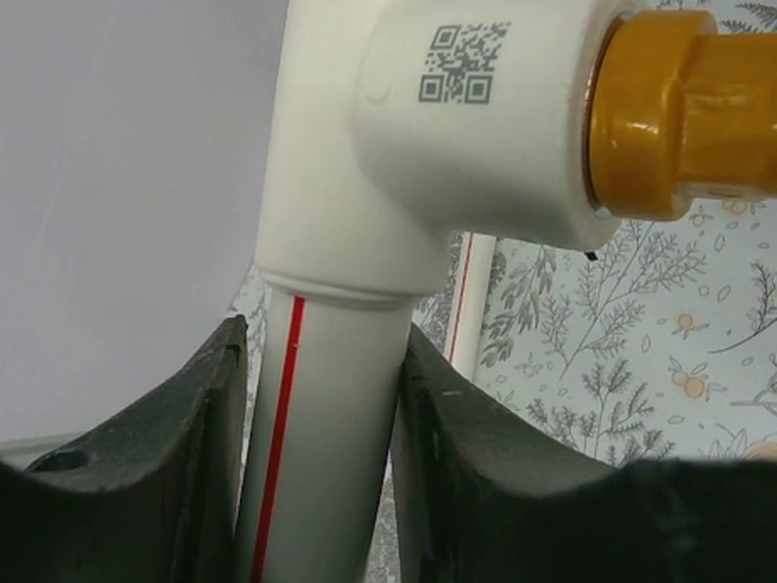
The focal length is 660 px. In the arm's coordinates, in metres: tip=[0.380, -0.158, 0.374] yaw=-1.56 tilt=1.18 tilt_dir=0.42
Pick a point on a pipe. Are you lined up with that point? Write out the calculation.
Pipe: pixel (313, 487)
Going straight down, the gripper lands at: (730, 340)
Error right in the image ~ 0.023 m (measured in the arm's xy plane; from this camera angle, the point appears left of the landing spot)
Error up in the image ~ -0.025 m
Image right, in the arm's axes = (cos(yaw), sin(yaw)) = (cos(-1.56), sin(-1.56)) = (0.011, -1.000)
Image up, in the arm's axes = (-sin(yaw), cos(yaw)) = (1.000, 0.011)
Move = error right * image right + error up * image up = 0.023 * (0.011, -1.000) + (-0.025) * (1.000, 0.011) = (-0.025, -0.023) m
Goal = tip + move = (0.380, -0.158) + (-0.025, -0.023) = (0.355, -0.181) m
Length of the move = sqrt((-0.025)**2 + (-0.023)**2) = 0.034 m
Lined up (within 0.02 m)? 0.034 >= 0.02, so no
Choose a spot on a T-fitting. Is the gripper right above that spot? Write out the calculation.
T-fitting: pixel (372, 97)
Going straight down, the gripper lands at: (730, 340)
Error right in the image ~ 0.045 m (measured in the arm's xy plane; from this camera angle, the point appears left of the landing spot)
Error up in the image ~ 0.035 m
Image right, in the arm's axes = (cos(yaw), sin(yaw)) = (cos(-1.56), sin(-1.56)) = (0.011, -1.000)
Image up, in the arm's axes = (-sin(yaw), cos(yaw)) = (1.000, 0.011)
Move = error right * image right + error up * image up = 0.045 * (0.011, -1.000) + 0.035 * (1.000, 0.011) = (0.035, -0.045) m
Goal = tip + move = (0.380, -0.158) + (0.035, -0.045) = (0.415, -0.203) m
Length of the move = sqrt(0.035**2 + (-0.045)**2) = 0.057 m
Lined up (within 0.02 m)? 0.057 >= 0.02, so no
